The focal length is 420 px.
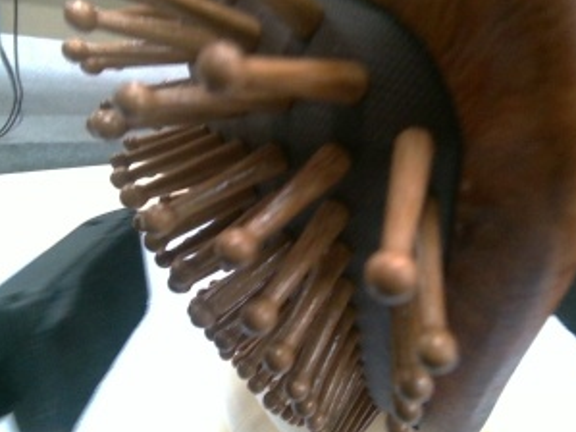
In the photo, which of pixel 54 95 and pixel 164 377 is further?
pixel 54 95

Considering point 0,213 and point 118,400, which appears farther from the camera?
point 0,213

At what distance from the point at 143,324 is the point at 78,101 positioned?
1.439 meters

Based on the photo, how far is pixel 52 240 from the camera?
0.256m

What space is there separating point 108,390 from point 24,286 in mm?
157

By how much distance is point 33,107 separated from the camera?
1364 mm

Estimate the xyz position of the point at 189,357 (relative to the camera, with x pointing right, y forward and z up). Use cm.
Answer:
(-5.1, 22.1, -7.4)

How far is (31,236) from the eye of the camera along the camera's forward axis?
10.08 inches

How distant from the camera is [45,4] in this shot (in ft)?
3.775

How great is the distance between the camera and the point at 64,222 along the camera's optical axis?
27.3 cm

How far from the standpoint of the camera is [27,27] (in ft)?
3.821

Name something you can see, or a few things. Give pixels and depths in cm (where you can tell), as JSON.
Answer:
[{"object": "cup", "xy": [243, 429], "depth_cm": 14.5}, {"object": "brush", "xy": [528, 178]}]

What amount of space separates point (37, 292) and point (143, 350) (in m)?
0.170

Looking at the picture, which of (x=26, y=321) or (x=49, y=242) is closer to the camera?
(x=26, y=321)

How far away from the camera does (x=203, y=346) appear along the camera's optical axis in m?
0.228

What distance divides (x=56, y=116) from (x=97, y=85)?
17.1 cm

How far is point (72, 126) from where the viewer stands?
1.472 m

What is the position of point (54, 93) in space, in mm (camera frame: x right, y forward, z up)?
(-759, 1371, 400)
